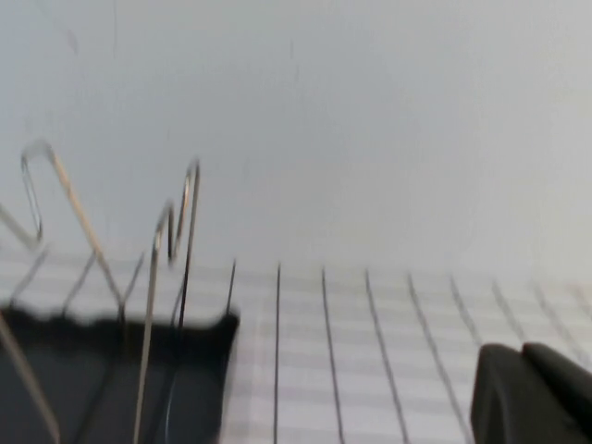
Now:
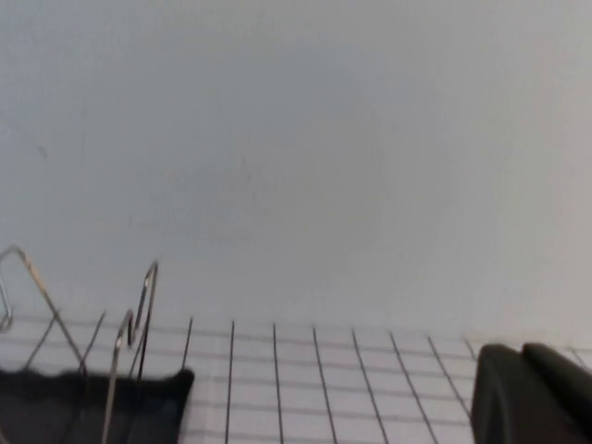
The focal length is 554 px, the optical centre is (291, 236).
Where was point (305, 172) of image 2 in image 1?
[356, 97]
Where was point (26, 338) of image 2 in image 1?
[62, 280]
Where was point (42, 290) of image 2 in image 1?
[78, 234]
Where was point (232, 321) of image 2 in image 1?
[278, 262]
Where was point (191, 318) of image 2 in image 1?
[235, 261]
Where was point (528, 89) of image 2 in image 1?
out of view
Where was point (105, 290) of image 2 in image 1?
[144, 234]
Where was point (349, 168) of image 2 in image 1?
[405, 92]
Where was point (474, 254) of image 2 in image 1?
[544, 190]
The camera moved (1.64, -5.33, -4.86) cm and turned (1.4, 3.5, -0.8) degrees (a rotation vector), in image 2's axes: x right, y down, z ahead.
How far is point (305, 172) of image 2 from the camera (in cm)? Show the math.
Same point in image 1: (356, 97)
Lens distortion: small
With the camera's turn undone = (356, 97) rotated by (-1.4, -3.5, 0.8) degrees = (323, 113)
Shift in y = 113 - 172 = -59 px
Pixels from centre = 113 - 236 = -123 px
Depth = (focal length * move down - pixels from centre * move ahead) / shift = (554 * (-5.33) - (-123) * (-4.86)) / (-59) = (-2952.82 - 597.78) / (-59) = -3550.6 / (-59) = 60.2 cm
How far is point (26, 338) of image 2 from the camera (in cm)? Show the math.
Same point in image 1: (62, 280)
Lens distortion: small
With the camera's turn undone = (62, 280) rotated by (-1.4, -3.5, 0.8) degrees = (20, 292)
Shift in y = 292 - 338 = -46 px
Pixels from centre = 292 - 236 = 56 px
Depth = (focal length * move down - pixels from centre * move ahead) / shift = (554 * (-5.33) - 56 * (-4.86)) / (-46) = (-2952.82 - (-272.16)) / (-46) = -2680.66 / (-46) = 58.3 cm
